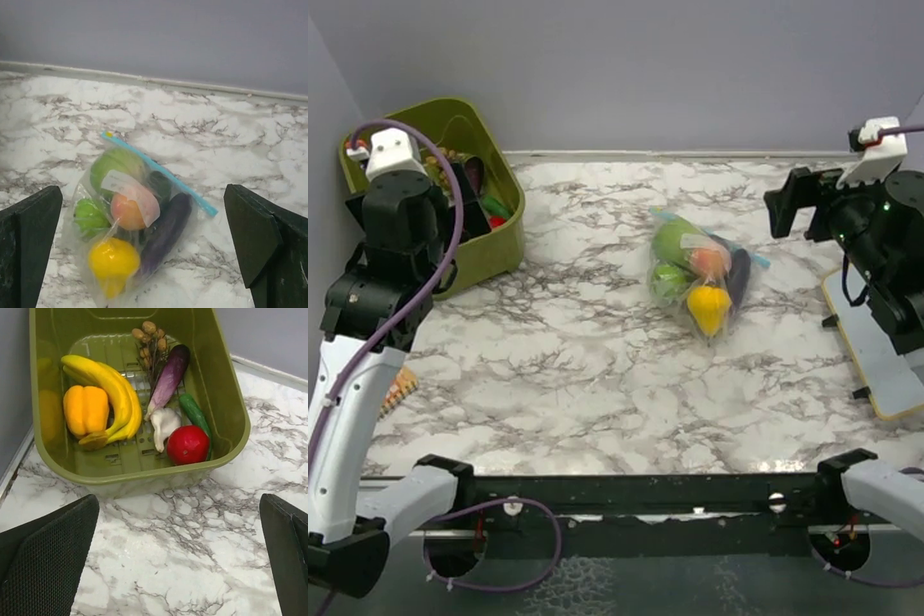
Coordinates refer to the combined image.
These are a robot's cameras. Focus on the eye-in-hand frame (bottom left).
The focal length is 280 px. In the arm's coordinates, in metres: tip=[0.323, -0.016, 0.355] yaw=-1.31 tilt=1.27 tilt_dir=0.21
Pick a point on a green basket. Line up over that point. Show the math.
Green basket: at (230, 430)
Where the gripper would land: (152, 553)
Error right in the image ≈ 0.108 m
Error up in the image ≈ 0.176 m
Image right, in the arm's axes = (cos(yaw), sin(yaw)) = (cos(-1.31), sin(-1.31)) = (0.258, -0.966)
Image up, in the arm's axes = (-sin(yaw), cos(yaw)) = (0.966, 0.258)
Move = error right × image right + error up × image up = 0.108 × (0.258, -0.966) + 0.176 × (0.966, 0.258) = (0.198, -0.059) m
Target = tip + move = (0.323, -0.016) + (0.198, -0.059) = (0.521, -0.075) m
Distance to move = √(0.198² + (-0.059)²) = 0.207 m
Lined up before moving (within 0.02 m)? 0.207 ≥ 0.02, so no
